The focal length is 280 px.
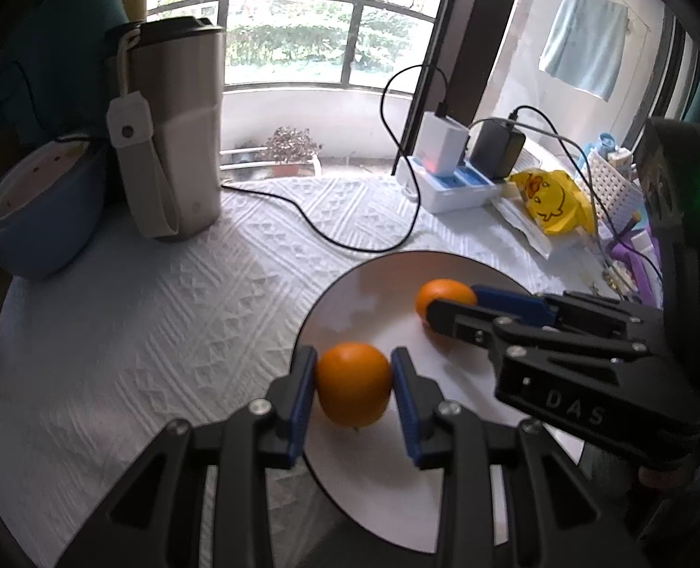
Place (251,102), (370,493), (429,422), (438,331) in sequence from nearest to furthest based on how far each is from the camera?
(429,422) < (370,493) < (438,331) < (251,102)

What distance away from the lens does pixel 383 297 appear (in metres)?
0.17

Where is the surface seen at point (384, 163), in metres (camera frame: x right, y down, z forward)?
(0.232, -0.814, 1.762)

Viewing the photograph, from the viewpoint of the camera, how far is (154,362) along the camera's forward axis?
5.04 inches

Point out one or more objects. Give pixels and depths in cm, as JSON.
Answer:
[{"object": "orange", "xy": [352, 384], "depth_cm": 9.4}]

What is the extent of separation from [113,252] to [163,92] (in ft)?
0.45

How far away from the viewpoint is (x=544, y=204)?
0.24 metres

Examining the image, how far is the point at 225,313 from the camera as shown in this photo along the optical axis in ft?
0.52

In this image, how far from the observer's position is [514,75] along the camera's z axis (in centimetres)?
132.0

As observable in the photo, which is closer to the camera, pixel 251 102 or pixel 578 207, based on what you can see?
pixel 578 207

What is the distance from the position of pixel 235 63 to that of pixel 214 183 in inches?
63.69

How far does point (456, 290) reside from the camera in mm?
152

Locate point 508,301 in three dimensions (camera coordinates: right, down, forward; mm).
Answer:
(92, 10, 143)

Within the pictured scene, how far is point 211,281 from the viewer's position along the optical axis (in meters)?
0.17

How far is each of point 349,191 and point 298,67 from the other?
62.85 inches

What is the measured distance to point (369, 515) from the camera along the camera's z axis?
81mm

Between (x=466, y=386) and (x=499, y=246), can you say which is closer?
(x=466, y=386)

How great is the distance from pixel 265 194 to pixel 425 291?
164 mm
